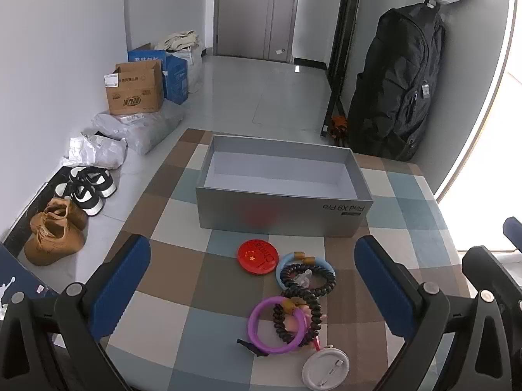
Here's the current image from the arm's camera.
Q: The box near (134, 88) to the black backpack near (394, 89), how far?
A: 40 inches
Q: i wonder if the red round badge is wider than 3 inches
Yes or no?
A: No
